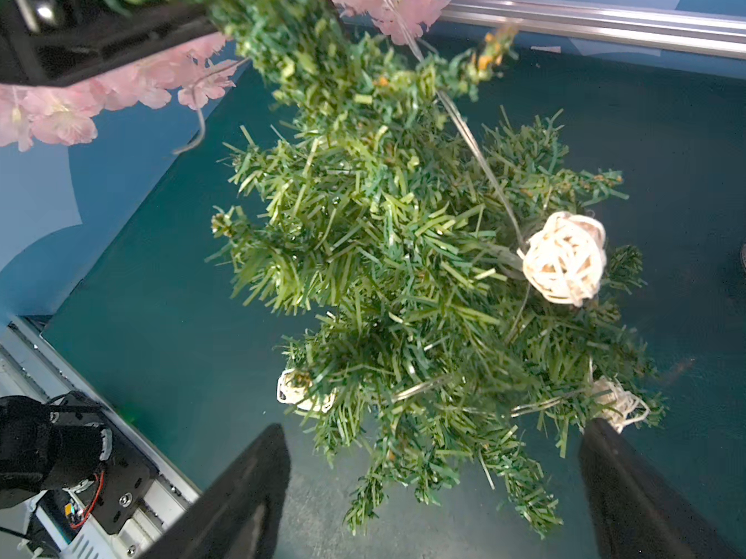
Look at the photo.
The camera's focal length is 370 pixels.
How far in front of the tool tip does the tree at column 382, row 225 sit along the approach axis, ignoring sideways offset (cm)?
7
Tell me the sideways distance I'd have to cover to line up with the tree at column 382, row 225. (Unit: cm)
left by 2
